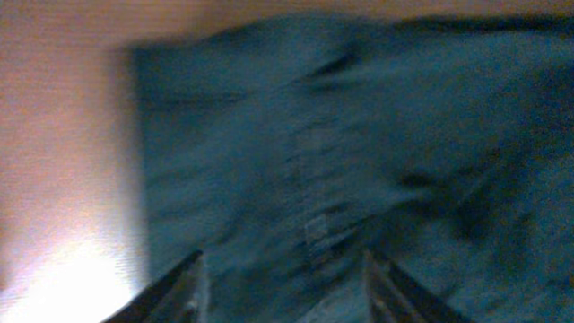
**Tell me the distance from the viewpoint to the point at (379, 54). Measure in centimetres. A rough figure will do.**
~19 cm

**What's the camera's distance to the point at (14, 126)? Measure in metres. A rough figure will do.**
~0.17 m

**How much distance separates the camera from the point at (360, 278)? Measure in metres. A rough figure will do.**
~0.22 m

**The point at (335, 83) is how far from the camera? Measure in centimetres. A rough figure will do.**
~19 cm

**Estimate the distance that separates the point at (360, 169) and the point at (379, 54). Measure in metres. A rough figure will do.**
~0.08 m

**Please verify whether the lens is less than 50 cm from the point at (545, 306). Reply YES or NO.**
YES

